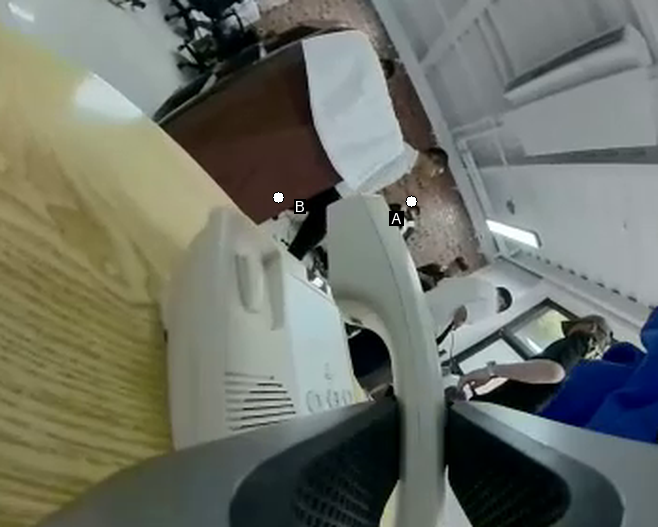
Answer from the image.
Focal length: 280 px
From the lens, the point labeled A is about 4.2 meters away.
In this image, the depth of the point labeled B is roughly 0.9 meters.
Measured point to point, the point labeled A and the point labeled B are 3.6 meters apart.
